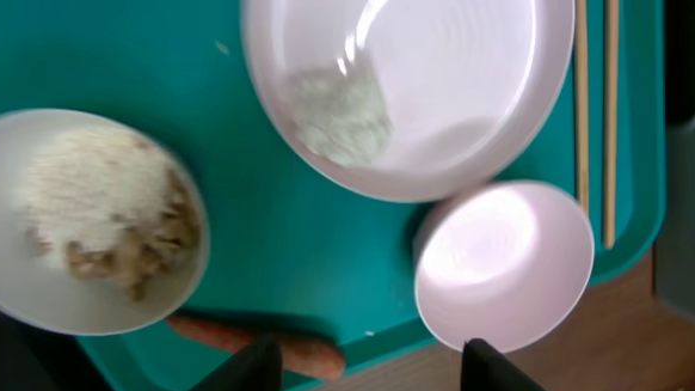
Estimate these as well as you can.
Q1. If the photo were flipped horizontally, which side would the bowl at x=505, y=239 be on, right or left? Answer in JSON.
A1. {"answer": "left"}

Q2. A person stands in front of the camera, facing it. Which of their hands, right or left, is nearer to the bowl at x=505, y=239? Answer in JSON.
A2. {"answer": "left"}

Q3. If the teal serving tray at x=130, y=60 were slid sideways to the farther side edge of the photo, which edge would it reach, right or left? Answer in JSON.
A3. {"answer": "right"}

